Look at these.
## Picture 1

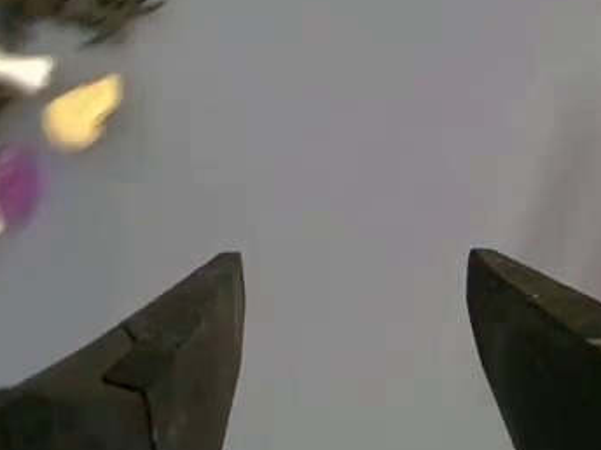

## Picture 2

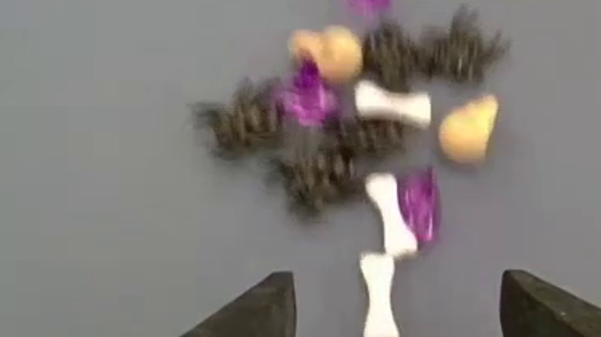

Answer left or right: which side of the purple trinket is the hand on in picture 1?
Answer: Right.
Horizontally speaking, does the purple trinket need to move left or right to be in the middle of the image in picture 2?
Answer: Left.
